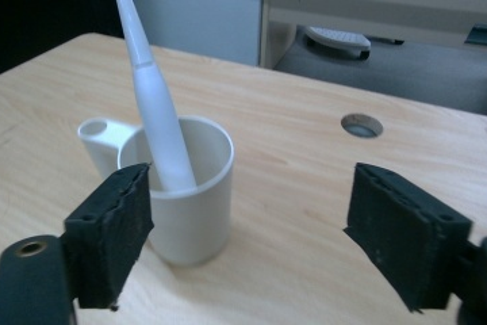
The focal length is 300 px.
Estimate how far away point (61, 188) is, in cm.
30.1
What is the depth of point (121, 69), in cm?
48.4
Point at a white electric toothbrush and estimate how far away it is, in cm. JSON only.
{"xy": [161, 125], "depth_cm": 17.2}
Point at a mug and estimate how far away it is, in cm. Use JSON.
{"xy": [191, 211], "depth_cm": 18.1}
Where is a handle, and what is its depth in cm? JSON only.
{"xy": [104, 133], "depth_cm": 20.2}
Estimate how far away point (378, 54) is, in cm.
166.8
